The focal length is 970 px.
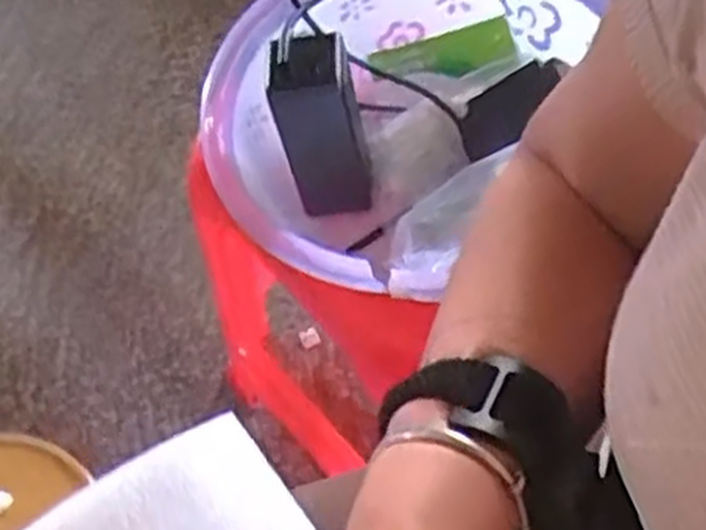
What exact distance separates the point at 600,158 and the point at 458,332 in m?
0.09

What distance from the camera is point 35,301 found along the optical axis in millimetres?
1281

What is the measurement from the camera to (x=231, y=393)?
4.061 feet

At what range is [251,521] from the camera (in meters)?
0.34

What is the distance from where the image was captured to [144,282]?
1.29m

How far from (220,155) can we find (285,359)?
55.5 centimetres

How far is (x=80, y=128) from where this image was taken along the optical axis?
143.8 centimetres

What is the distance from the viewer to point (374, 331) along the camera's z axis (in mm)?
716

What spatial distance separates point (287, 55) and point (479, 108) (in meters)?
0.13

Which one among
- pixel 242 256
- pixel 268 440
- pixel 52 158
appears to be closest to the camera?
pixel 242 256

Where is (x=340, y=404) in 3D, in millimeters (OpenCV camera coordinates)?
(-15, 167, 1160)

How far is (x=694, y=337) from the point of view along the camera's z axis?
0.25 m

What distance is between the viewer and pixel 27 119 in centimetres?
148.4

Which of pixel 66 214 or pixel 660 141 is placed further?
pixel 66 214

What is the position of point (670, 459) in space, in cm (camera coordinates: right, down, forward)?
(8.3, 5.0, 24.6)

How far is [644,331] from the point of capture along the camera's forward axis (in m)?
0.27

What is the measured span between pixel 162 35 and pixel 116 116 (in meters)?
0.19

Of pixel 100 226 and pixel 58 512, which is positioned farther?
pixel 100 226

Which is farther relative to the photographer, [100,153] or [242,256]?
[100,153]

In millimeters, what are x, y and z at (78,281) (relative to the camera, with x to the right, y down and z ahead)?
(-360, 22, 1298)

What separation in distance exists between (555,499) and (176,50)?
138.0 cm

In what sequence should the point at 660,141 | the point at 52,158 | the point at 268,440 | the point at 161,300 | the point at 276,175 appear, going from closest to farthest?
the point at 660,141 < the point at 276,175 < the point at 268,440 < the point at 161,300 < the point at 52,158

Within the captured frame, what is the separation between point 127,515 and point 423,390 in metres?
0.11
